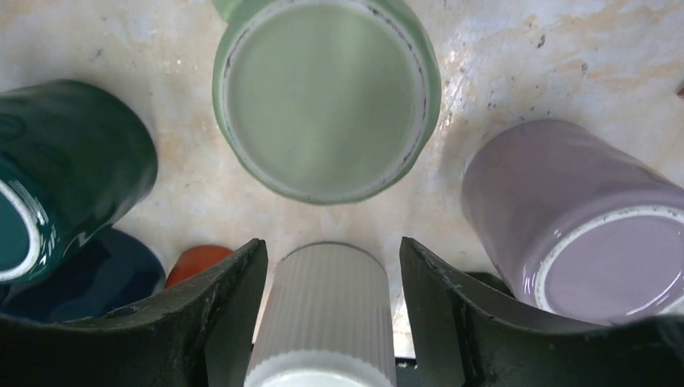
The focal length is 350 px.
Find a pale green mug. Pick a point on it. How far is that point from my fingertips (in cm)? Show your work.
Where the fingertips would meet: at (332, 244), depth ≈ 14.9 cm
Pale green mug: at (328, 85), depth ≈ 11.4 cm
Forward = object depth - fingertip depth = 11.4 - 14.9 = -3.5 cm
Right of the fingertips ≈ 0.0 cm
Down from the fingertips ≈ -5.7 cm
Straight-line distance = sqrt(forward^2 + right^2 + down^2) = sqrt((-3.5)^2 + 0.0^2 + (-5.7)^2) = 6.7 cm
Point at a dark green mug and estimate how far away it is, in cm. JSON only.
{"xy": [77, 147], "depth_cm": 16.9}
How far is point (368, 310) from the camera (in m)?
0.208
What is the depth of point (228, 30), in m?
0.112
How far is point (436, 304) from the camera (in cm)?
9.4
